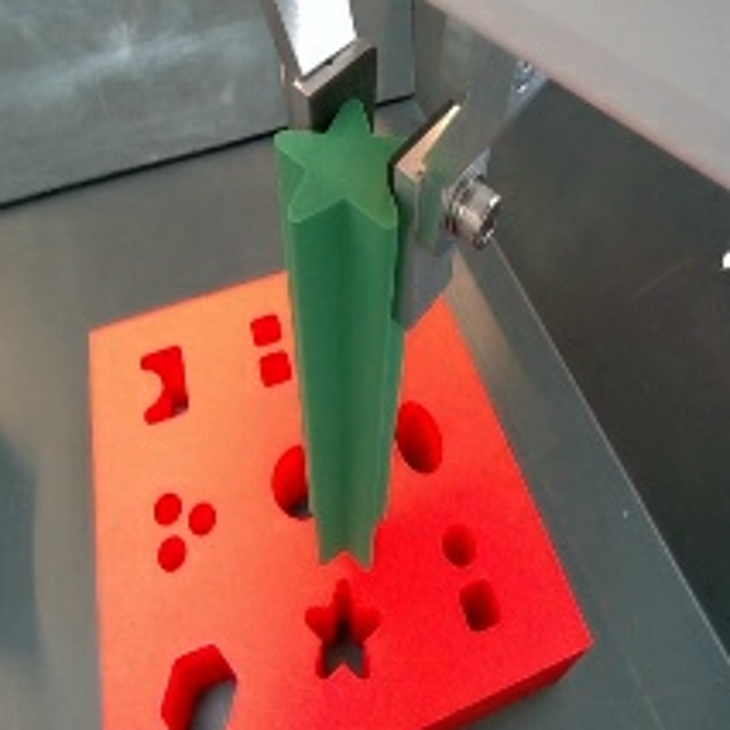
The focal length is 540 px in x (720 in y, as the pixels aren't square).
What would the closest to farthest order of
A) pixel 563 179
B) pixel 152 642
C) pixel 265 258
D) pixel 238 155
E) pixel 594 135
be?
1. pixel 152 642
2. pixel 594 135
3. pixel 563 179
4. pixel 265 258
5. pixel 238 155

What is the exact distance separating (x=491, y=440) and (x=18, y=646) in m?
0.284

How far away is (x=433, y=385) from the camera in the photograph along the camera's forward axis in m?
0.327

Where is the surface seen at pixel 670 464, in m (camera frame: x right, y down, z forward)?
(0.186, 0.046, 0.330)

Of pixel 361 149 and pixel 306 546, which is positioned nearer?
pixel 361 149

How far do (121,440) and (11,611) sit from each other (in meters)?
0.101

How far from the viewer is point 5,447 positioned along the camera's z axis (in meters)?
0.351

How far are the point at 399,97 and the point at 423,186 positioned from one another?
46.5 cm

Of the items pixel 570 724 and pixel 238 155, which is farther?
pixel 238 155

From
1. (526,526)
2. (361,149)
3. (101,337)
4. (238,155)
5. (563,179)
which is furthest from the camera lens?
(238,155)

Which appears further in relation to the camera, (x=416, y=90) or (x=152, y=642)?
(x=416, y=90)

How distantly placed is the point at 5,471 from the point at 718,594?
1.458 feet

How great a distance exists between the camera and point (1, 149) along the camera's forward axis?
452mm

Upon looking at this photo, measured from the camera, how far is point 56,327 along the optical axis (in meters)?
0.400

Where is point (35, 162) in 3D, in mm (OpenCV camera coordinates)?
(-292, -135, 461)

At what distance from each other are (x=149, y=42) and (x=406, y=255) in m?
0.448

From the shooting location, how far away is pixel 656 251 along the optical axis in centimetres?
32.7

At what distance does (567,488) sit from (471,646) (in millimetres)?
131

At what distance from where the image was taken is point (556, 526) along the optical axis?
13.42 inches

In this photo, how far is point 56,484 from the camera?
34.0cm

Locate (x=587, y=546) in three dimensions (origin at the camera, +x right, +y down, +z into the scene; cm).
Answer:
(13.8, 8.5, 33.5)

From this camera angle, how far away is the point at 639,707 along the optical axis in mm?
294

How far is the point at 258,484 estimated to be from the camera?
29.1 centimetres
